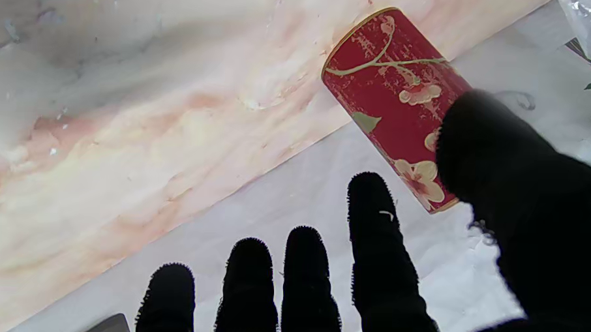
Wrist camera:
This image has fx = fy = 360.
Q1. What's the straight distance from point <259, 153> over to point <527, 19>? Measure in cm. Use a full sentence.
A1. From point <259, 153> to point <527, 19> it is 68.7 centimeters.

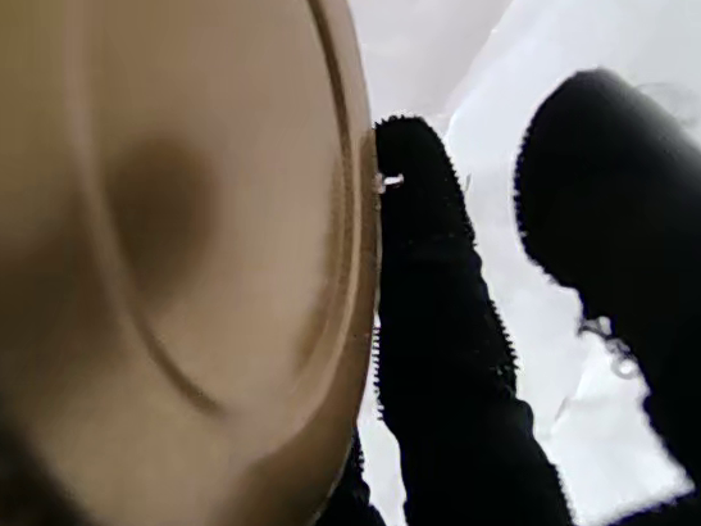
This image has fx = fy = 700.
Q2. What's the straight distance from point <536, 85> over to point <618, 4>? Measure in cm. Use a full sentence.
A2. From point <536, 85> to point <618, 4> it is 5.8 centimeters.

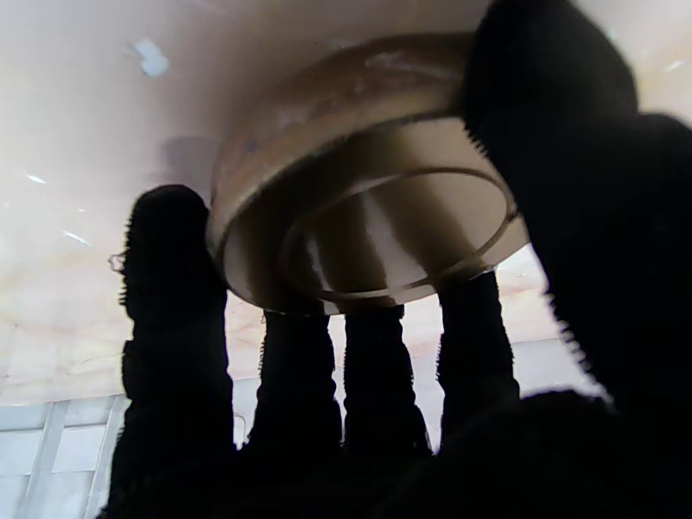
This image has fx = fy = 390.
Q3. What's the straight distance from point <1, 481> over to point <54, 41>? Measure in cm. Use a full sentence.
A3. From point <1, 481> to point <54, 41> it is 54.3 centimeters.

